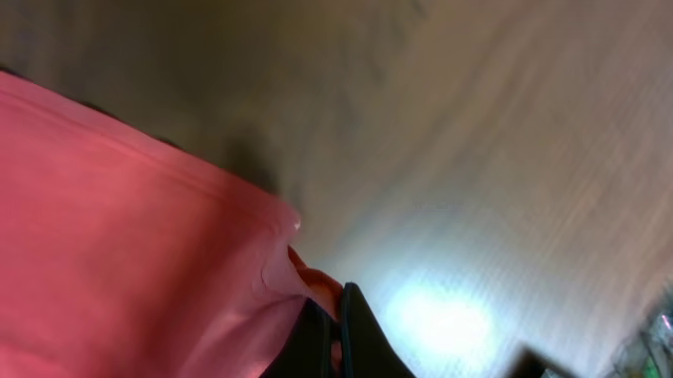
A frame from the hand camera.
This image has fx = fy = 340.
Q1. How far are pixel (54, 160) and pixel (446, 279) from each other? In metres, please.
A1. 0.279 metres

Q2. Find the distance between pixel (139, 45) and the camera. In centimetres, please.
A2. 22.2 centimetres

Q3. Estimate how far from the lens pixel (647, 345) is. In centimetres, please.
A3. 26.2 centimetres

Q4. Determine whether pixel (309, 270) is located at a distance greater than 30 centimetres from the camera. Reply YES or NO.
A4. NO

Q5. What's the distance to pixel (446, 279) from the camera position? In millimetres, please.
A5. 249 millimetres

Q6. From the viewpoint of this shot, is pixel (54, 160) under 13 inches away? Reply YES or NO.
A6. YES

